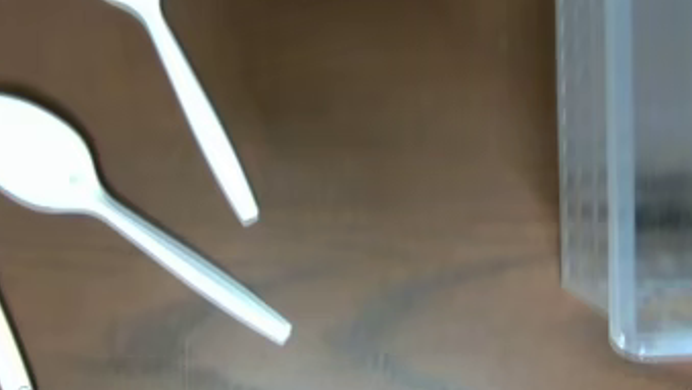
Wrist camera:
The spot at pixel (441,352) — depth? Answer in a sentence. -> From the lens, the spot at pixel (441,352) is about 11.8 in away.
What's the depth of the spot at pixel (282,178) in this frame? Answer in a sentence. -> The estimated depth of the spot at pixel (282,178) from the camera is 11.8 in.
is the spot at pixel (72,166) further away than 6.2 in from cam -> Yes
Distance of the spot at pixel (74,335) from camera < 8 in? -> No
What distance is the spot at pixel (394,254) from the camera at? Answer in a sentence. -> Relative to the camera, the spot at pixel (394,254) sits at a depth of 11.8 in.
